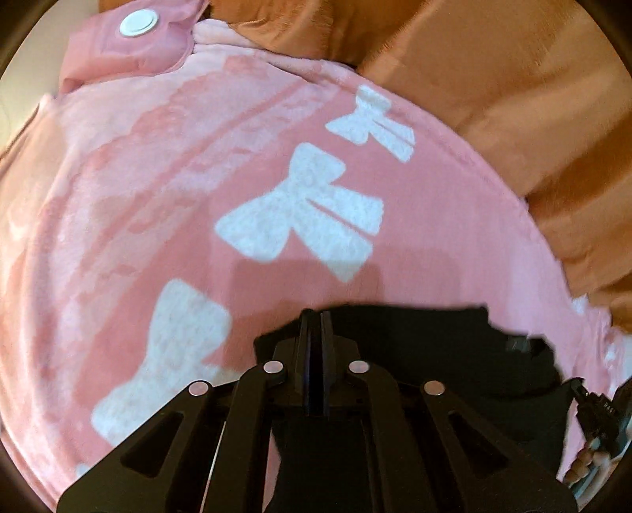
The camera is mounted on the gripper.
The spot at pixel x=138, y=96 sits 16.5 centimetres from the camera.
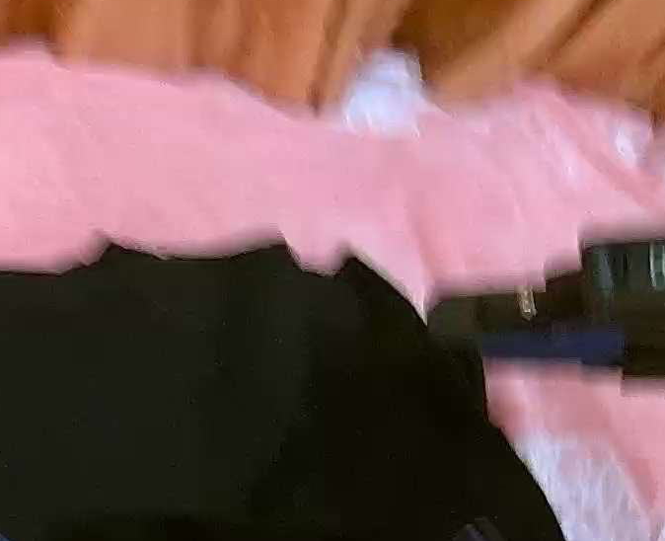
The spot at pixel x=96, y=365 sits 22.7 centimetres from the camera.
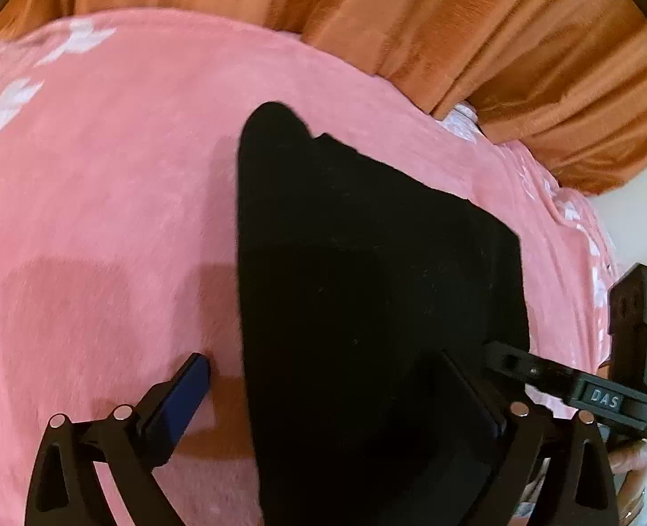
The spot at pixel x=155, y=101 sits 15.1 centimetres from the camera.
